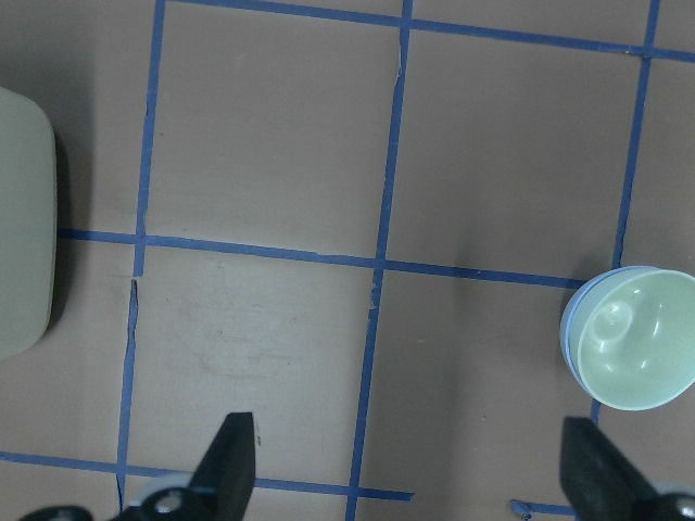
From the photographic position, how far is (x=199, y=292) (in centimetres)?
51.4

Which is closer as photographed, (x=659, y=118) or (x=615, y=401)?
(x=615, y=401)

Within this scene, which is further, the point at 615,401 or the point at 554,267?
the point at 554,267

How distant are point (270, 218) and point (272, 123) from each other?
9.5cm

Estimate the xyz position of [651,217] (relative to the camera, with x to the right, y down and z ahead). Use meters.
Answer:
(0.305, -0.046, 0.511)

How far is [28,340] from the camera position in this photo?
481 mm

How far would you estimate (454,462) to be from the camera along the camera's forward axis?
1.730ft

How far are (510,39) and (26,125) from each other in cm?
45.9

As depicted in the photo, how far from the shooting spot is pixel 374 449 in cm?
52.6

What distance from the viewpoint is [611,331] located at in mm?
508

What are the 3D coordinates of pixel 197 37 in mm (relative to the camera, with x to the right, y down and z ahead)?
(-151, -222, 496)

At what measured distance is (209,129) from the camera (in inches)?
19.78

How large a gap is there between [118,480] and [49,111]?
38.5cm

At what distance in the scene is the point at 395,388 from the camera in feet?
1.711

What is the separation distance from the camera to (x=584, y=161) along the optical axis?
50.6 cm

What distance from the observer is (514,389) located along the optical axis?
0.523m

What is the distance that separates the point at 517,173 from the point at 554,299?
0.134 meters

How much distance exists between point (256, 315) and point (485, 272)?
0.238m

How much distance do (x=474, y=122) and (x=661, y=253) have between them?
0.773 feet

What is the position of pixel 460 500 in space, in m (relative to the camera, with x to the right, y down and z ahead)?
(0.117, 0.251, 0.530)
